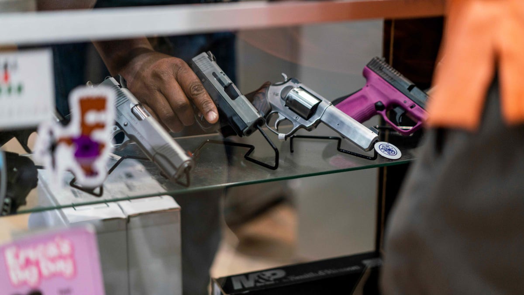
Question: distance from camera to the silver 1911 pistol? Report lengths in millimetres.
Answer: 1103 millimetres

